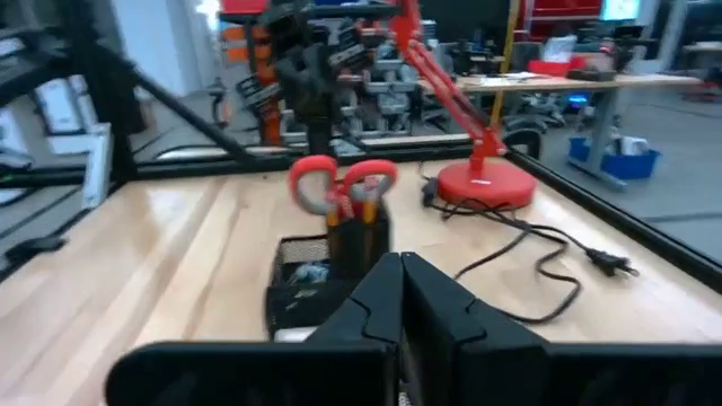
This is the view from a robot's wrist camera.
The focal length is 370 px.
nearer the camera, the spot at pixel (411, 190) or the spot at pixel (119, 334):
spot at pixel (119, 334)
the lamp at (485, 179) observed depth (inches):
21.6
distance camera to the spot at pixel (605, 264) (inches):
14.9
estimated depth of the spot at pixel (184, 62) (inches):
162.5
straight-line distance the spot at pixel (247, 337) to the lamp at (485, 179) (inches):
15.7
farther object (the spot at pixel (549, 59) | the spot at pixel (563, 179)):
spot at pixel (549, 59)
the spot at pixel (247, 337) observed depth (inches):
12.3
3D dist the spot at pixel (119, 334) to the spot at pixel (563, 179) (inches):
23.9
